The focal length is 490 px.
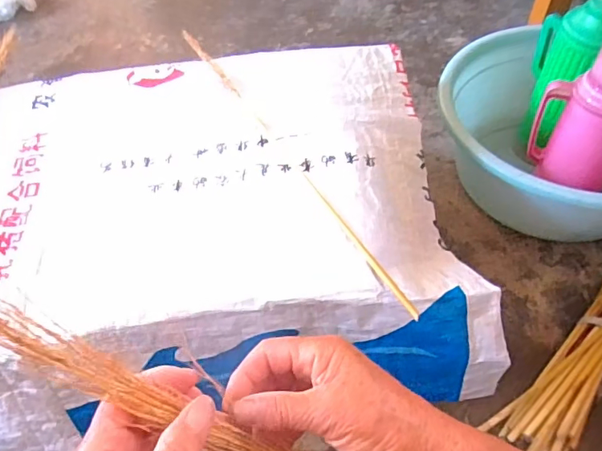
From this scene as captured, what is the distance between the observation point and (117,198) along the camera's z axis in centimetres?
62.9

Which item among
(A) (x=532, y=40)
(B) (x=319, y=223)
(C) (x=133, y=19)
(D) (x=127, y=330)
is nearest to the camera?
(D) (x=127, y=330)

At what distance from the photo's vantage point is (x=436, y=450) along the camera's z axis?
0.819ft

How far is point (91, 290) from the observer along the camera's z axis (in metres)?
0.551

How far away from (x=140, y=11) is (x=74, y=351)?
138.1 centimetres

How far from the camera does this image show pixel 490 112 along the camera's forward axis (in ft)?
3.280

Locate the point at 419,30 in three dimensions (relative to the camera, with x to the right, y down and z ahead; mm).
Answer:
(314, -518, 1289)

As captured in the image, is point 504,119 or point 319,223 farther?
point 504,119

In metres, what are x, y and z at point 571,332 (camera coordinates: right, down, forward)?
(0.415, 0.165, 0.747)

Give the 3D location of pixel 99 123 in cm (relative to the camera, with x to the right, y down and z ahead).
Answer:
(-29.4, -14.9, 70.9)

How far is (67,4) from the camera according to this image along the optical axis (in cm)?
144.7

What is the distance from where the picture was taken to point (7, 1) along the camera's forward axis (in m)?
1.386

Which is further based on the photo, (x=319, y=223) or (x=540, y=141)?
(x=540, y=141)

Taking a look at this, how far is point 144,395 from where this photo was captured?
256 millimetres

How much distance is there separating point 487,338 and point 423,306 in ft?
0.296

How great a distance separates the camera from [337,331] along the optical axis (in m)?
0.556

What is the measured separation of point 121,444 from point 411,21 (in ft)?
4.289

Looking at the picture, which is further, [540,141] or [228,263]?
[540,141]

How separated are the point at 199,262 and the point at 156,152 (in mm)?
196

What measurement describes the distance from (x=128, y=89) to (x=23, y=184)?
0.693ft

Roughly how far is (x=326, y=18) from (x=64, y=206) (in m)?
0.977

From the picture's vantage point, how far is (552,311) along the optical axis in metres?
0.803

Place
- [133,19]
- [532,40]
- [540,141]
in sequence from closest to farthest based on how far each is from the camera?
[540,141]
[532,40]
[133,19]
